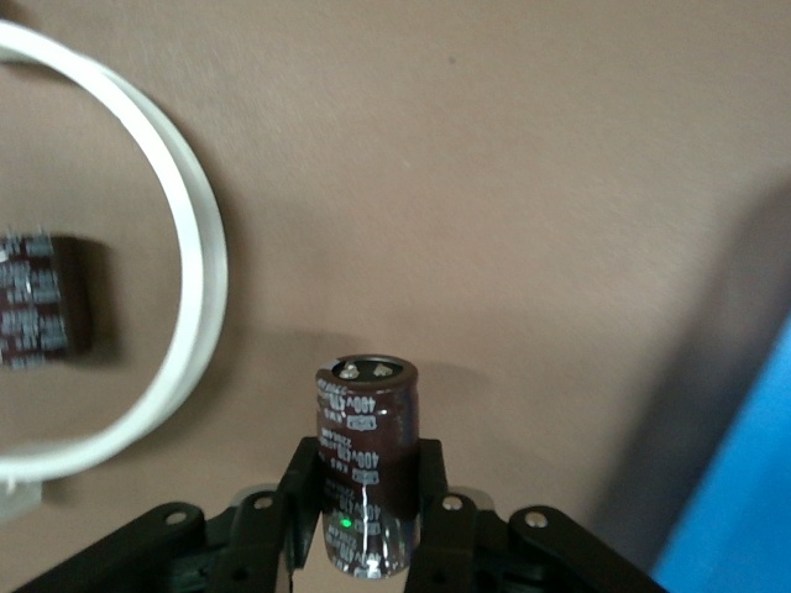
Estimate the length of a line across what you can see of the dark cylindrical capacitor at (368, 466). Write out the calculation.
Actual span: about 2.6 cm
Endpoints: (325, 467), (416, 465)
Span in the image = sqrt((416 - 325)^2 + (467 - 465)^2) = 91 px
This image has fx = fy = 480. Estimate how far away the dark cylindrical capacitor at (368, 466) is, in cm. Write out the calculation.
Distance from the camera = focal length * actual span / span in the image = 480 * 2.6 / 91 = 13.7 cm
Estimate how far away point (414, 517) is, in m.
0.142
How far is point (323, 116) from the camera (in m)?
0.176
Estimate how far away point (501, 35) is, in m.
0.170
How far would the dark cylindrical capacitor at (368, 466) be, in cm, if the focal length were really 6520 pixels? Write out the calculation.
Distance from the camera = focal length * actual span / span in the image = 6520 * 2.6 / 91 = 186.3 cm
